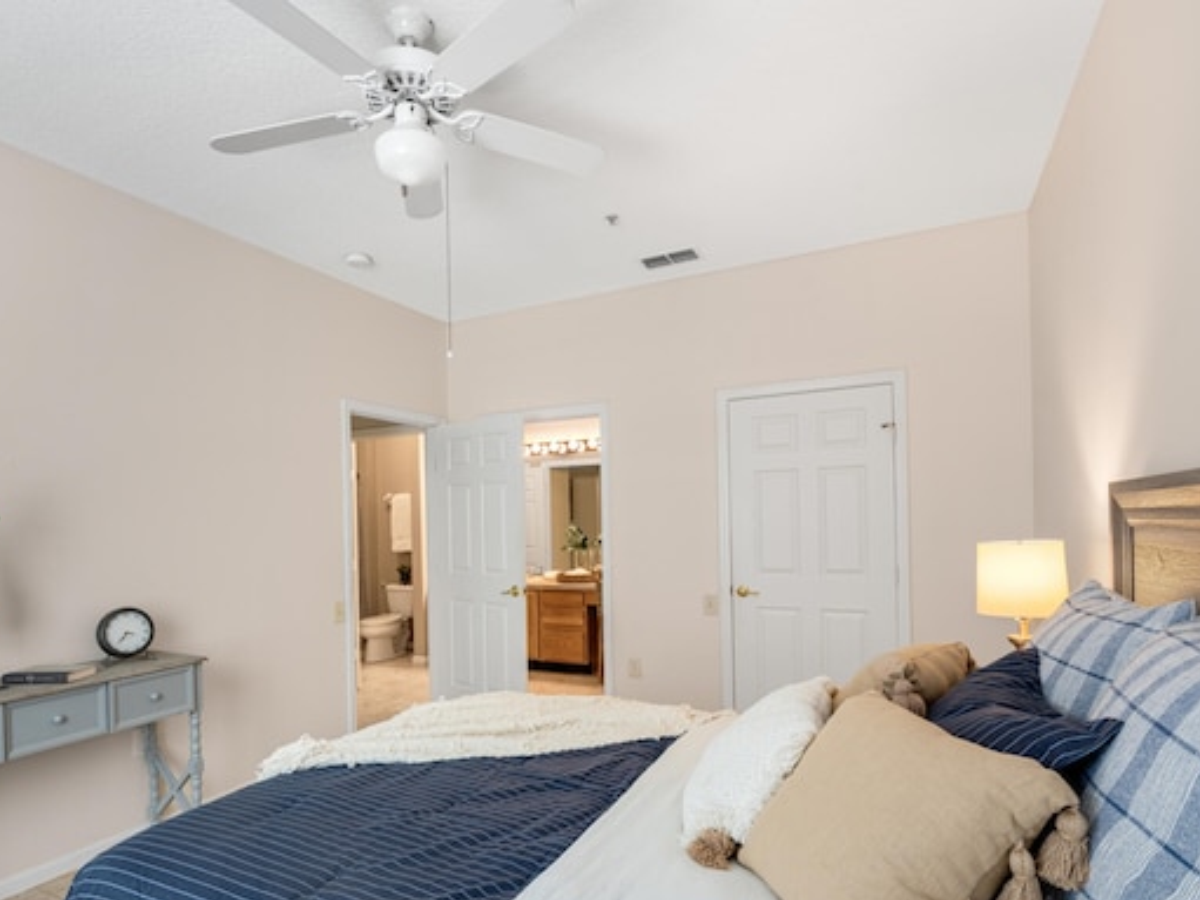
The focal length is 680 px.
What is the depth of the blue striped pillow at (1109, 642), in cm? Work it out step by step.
Edge pixels: (1184, 600), (1072, 716)
True span: about 30.3 cm
Span in pixels = sqrt((1184 - 1072)^2 + (716 - 600)^2) = 161 px
Distance = focal length * true span / span in pixels = 680 * 30.3 / 161 = 128.0 cm
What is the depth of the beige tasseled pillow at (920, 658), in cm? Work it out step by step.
Edge pixels: (839, 686), (965, 677)
True span: about 30.1 cm
Span in pixels = sqrt((965 - 839)^2 + (686 - 677)^2) = 126 px
Distance = focal length * true span / span in pixels = 680 * 30.1 / 126 = 162.4 cm
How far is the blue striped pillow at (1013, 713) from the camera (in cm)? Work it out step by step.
Edge pixels: (969, 672), (1083, 772)
True span: about 25.7 cm
Span in pixels = sqrt((1083 - 969)^2 + (772 - 672)^2) = 152 px
Distance = focal length * true span / span in pixels = 680 * 25.7 / 152 = 115.0 cm
